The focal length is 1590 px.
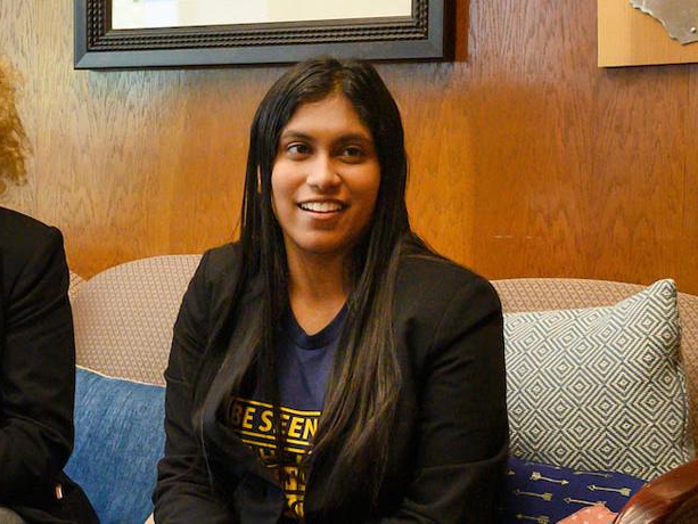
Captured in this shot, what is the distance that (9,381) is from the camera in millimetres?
2047

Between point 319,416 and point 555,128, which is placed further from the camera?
point 555,128

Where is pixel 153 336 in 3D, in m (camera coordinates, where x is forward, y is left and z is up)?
(2.78, 0.34, -0.13)

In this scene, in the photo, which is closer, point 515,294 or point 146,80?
point 515,294

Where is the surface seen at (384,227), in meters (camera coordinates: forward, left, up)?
(1.95, -0.04, 0.04)

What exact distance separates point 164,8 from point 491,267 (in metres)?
0.80

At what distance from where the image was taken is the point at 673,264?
2.72m

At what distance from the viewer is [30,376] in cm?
205

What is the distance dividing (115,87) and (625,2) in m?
1.04

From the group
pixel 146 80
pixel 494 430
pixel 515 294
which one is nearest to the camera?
pixel 494 430

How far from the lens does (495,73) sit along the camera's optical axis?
2.81m

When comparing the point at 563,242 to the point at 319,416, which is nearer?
the point at 319,416

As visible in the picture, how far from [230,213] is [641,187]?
0.78 m

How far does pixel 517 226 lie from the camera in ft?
9.26

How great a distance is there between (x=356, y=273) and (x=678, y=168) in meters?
0.91

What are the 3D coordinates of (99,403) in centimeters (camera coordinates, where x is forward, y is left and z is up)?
(258, 41, -23)

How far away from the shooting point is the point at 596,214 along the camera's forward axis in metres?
2.76

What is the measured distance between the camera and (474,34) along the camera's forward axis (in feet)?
9.24

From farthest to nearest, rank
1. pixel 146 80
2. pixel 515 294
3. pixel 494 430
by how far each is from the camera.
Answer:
pixel 146 80 → pixel 515 294 → pixel 494 430

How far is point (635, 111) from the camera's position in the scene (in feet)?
8.85

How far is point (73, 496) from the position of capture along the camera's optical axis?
83.6 inches

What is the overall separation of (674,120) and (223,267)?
37.6 inches

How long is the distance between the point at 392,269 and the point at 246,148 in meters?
1.18
